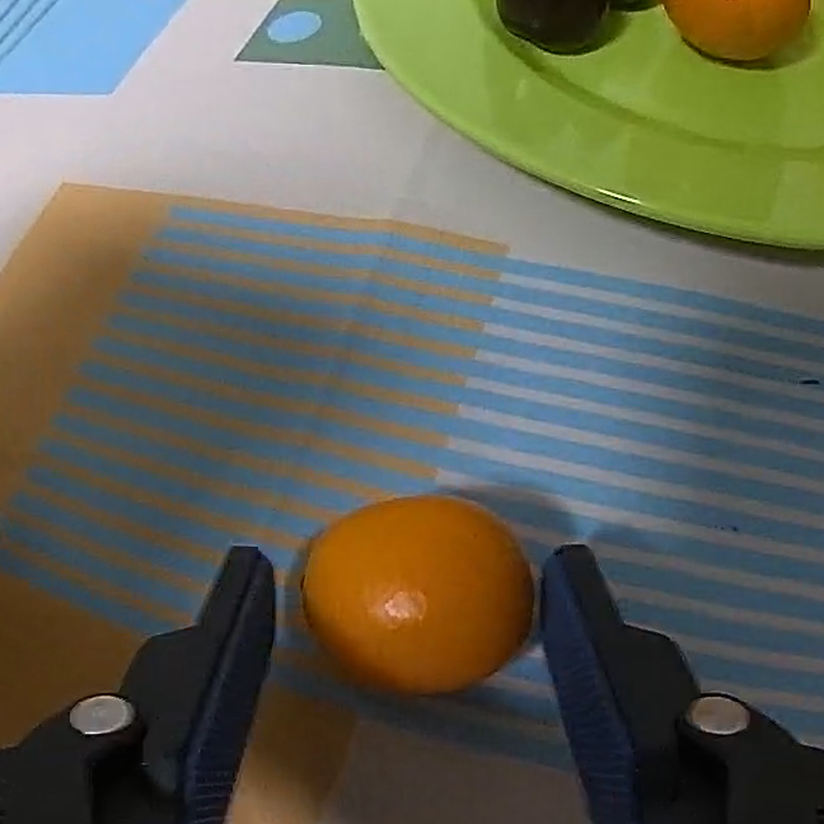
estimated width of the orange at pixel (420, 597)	3 centimeters
